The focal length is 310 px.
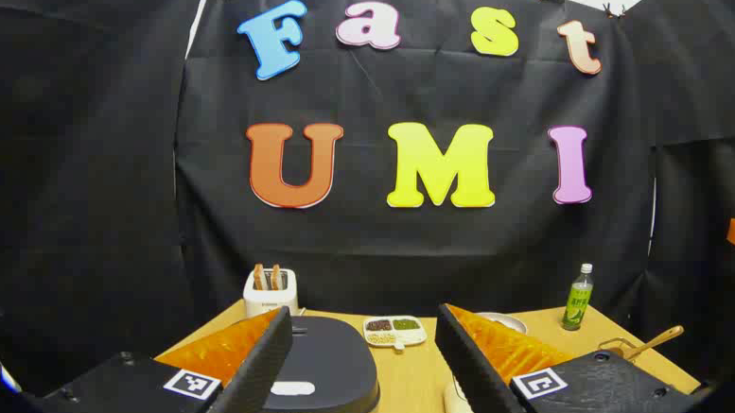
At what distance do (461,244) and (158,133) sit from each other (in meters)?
1.078

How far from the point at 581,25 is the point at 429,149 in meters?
0.951

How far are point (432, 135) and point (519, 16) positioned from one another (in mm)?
690

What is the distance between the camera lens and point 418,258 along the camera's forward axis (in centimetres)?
92.6

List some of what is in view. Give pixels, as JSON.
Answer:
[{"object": "button", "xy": [293, 388]}]

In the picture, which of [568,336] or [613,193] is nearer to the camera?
[568,336]

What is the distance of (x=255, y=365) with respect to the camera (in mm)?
93

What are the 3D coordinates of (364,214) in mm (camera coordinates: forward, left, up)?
(921, 9, -27)

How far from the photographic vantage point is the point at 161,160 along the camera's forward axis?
32.32 inches

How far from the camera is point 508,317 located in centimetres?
71.9

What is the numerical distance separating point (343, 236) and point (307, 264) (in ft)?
0.506

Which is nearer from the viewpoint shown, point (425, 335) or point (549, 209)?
point (425, 335)

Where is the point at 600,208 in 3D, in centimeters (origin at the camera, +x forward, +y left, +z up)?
(84.1, -82.9, -3.0)

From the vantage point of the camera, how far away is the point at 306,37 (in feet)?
2.855

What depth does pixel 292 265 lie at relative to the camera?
92.5 cm

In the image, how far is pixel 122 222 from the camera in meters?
0.699

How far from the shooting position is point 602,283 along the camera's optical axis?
2.782 ft

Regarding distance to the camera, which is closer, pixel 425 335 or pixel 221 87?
pixel 425 335
